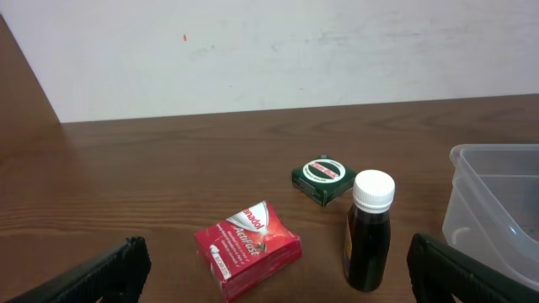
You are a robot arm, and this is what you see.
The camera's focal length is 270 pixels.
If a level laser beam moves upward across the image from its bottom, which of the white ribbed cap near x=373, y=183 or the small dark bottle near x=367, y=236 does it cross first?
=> the small dark bottle
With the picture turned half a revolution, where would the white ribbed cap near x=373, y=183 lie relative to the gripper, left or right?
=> left
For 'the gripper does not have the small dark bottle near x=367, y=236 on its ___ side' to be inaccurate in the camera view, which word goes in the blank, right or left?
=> right
